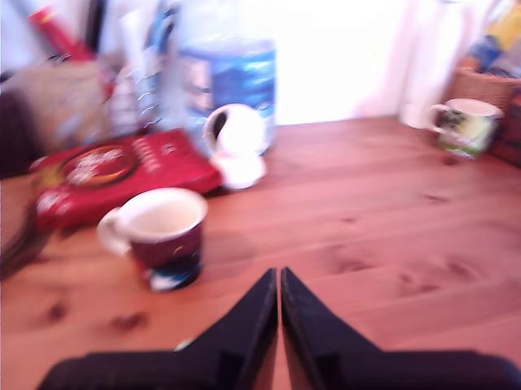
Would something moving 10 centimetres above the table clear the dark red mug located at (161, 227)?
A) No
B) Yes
B
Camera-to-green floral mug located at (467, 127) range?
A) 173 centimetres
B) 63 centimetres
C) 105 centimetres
B
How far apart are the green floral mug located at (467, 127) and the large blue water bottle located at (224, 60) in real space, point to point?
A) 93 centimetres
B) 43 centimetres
B
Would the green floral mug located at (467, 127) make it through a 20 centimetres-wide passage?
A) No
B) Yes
B
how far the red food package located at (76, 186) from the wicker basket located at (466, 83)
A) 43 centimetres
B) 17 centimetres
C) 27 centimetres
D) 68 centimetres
D
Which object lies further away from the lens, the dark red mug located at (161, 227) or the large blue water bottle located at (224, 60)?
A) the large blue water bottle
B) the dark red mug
A
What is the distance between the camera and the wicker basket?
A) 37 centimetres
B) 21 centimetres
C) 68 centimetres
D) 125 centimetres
C
